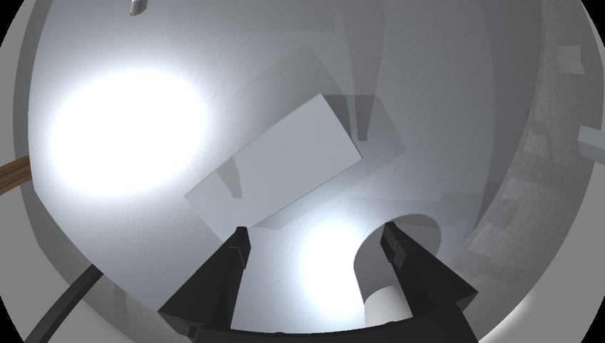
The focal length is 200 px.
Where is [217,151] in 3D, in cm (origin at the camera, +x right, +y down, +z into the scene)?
(-7.1, -1.7, 16.1)

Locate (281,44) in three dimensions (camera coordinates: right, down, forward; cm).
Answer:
(-1.6, -9.7, 13.5)

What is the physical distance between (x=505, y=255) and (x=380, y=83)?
6.655ft

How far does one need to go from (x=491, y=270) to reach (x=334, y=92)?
203.2 cm

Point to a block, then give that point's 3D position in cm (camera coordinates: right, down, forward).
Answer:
(275, 168), at (-1.7, -0.2, 13.1)

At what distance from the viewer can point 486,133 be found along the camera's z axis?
150mm

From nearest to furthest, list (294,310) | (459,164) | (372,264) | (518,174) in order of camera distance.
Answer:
1. (459,164)
2. (372,264)
3. (294,310)
4. (518,174)

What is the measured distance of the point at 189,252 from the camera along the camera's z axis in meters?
0.197

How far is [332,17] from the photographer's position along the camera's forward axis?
4.98 inches

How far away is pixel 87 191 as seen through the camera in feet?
0.591

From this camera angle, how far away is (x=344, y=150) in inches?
5.00

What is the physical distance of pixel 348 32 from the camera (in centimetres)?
13.0

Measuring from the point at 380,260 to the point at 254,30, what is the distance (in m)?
0.249

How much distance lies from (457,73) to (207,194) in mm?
239

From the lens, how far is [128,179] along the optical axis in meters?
0.171

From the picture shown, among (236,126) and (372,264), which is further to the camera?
(372,264)

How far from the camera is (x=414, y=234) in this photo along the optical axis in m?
0.185

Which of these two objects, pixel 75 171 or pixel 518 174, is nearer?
pixel 75 171
